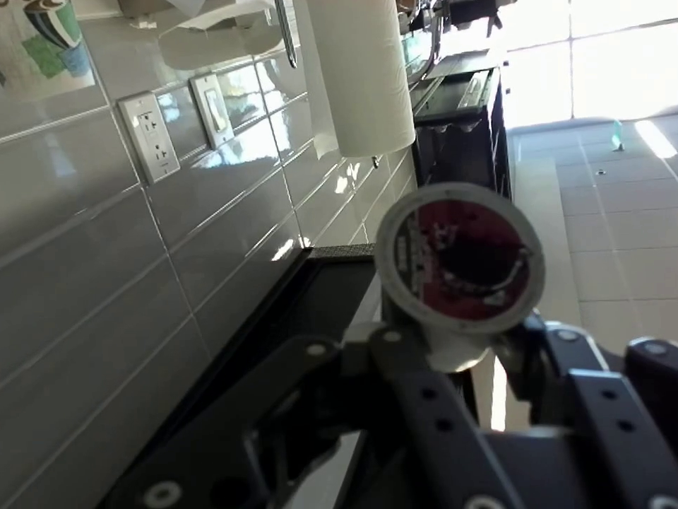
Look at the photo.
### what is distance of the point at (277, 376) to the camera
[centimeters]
10.6 centimeters

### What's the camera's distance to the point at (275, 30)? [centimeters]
83.0 centimeters

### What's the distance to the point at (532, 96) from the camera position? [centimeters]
410.1 centimeters

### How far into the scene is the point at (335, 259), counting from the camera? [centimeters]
111.6 centimeters

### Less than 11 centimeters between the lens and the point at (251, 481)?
Yes

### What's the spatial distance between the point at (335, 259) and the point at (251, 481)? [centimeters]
103.2 centimeters

